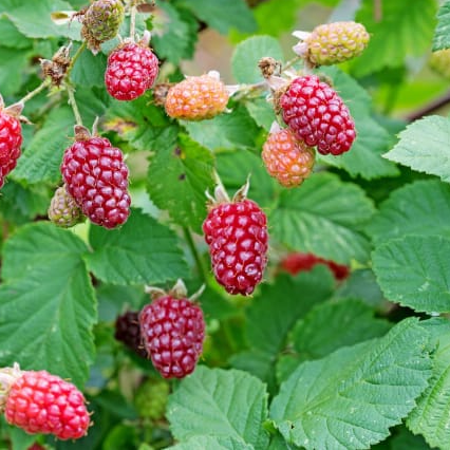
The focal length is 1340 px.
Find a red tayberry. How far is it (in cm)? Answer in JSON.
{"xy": [237, 244], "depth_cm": 47.5}
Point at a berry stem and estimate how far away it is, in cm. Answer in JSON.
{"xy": [194, 252], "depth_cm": 59.3}
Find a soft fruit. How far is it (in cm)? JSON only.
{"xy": [97, 180], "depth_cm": 46.1}
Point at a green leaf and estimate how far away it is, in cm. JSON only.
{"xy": [44, 303], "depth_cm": 54.5}
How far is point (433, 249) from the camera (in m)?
0.515
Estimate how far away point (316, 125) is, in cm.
47.2
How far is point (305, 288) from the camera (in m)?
0.642
